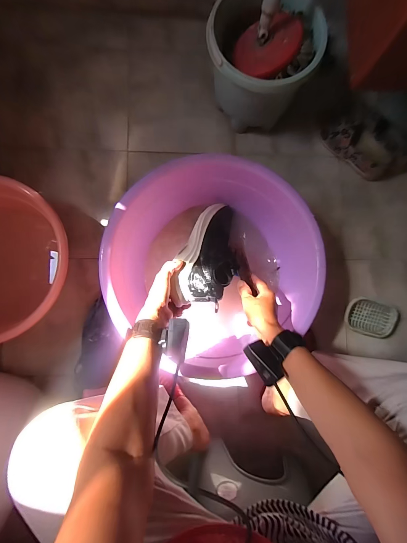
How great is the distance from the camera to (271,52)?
57.4 centimetres

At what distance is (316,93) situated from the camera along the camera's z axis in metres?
0.719

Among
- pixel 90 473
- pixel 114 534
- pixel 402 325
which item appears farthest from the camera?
pixel 402 325

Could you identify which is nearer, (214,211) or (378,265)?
(214,211)

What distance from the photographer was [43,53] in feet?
2.448

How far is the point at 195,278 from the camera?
0.515 meters

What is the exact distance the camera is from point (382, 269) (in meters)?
0.731

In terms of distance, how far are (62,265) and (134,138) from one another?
0.403 metres

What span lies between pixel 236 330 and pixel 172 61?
762 millimetres

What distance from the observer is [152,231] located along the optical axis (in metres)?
0.636

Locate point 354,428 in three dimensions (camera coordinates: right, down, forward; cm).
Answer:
(18.0, 18.8, 30.4)

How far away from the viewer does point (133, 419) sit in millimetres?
309

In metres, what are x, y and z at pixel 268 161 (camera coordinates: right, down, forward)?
(0.188, -0.312, 0.760)

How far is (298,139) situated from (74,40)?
672 millimetres

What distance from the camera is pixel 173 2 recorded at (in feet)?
2.380

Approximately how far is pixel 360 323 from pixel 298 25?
697 millimetres

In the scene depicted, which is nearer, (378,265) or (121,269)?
(121,269)

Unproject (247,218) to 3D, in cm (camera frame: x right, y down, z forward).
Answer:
(11.5, -13.5, 67.9)

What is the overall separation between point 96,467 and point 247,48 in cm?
79.6

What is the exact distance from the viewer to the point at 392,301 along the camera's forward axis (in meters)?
0.714

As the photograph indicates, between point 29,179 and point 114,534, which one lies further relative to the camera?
point 29,179

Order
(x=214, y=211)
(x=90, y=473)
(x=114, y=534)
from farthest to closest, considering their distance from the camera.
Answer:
(x=214, y=211), (x=90, y=473), (x=114, y=534)

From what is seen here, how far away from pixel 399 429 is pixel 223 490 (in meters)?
0.346
